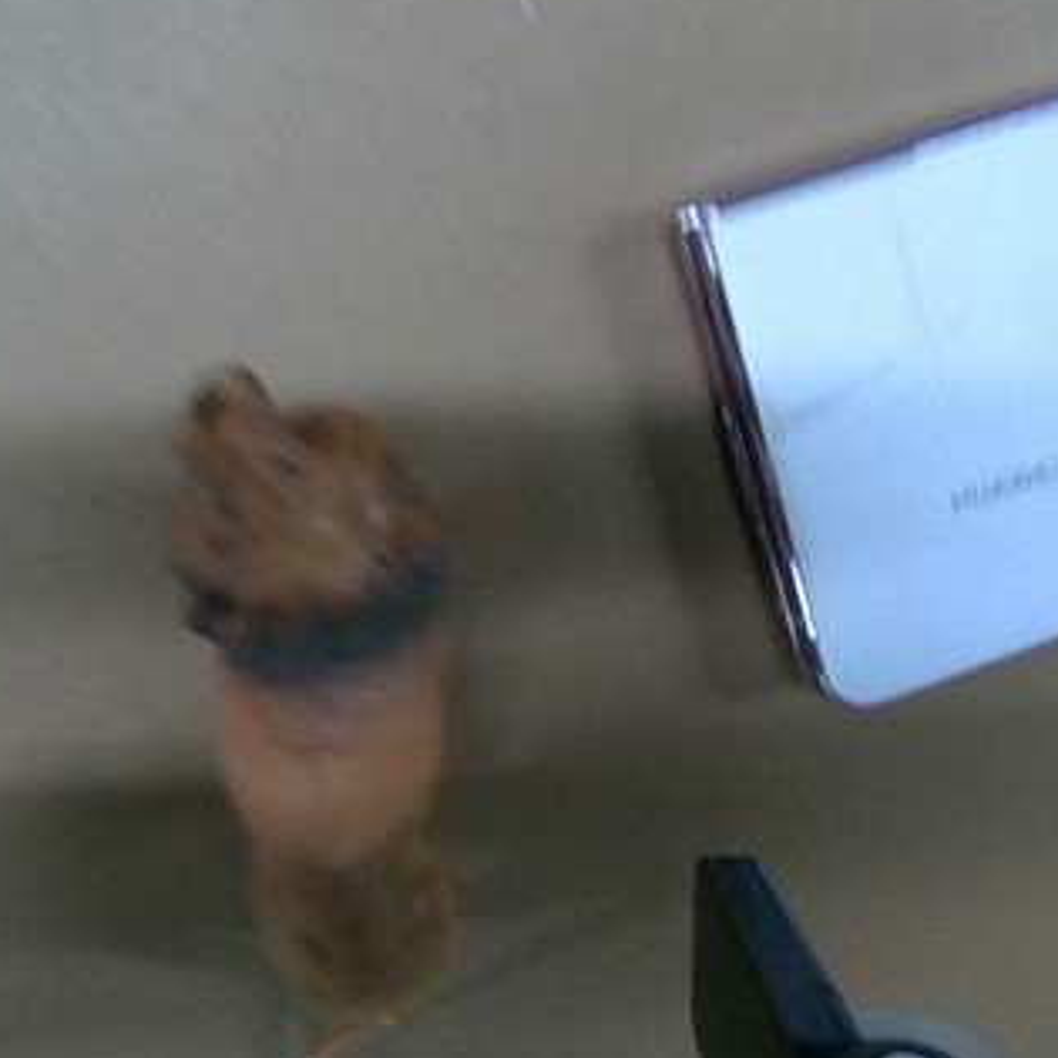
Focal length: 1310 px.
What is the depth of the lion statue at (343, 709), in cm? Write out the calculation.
True size ≈ 3.2 cm
Endpoints: (220, 738), (449, 685)
Size in the image = √((449 - 220)² + (738 - 685)²) = 235 px
Depth = focal length × true size / size in the image = 1310 × 3.2 / 235 = 17.8 cm
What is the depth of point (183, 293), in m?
0.208
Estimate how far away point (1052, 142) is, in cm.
20.4
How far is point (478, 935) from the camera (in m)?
0.225
